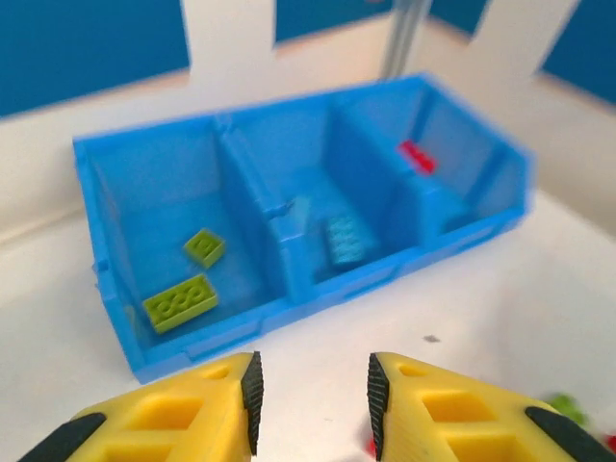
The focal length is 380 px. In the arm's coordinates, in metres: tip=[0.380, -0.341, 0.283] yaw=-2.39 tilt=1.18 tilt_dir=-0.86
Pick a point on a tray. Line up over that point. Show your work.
Tray: pixel (337, 289)
Spot straight below the gripper: below the picture
Gap right in the picture ~ 0.045 m
Gap up in the picture ~ 0.162 m
Picture right, in the arm's axes = (cos(yaw), sin(yaw)) = (cos(-2.39), sin(-2.39)) = (-0.731, -0.683)
Picture up, in the arm's axes = (-sin(yaw), cos(yaw)) = (0.683, -0.731)
Move = gap right * picture right + gap up * picture up = 0.045 * (-0.731, -0.683) + 0.162 * (0.683, -0.731) = (0.078, -0.149) m
Target = tip + move = (0.380, -0.341) + (0.078, -0.149) = (0.458, -0.490) m
Distance to move = sqrt(0.078**2 + (-0.149)**2) = 0.168 m
Lined up to begin with (within 0.02 m)? 0.168 >= 0.02, so no
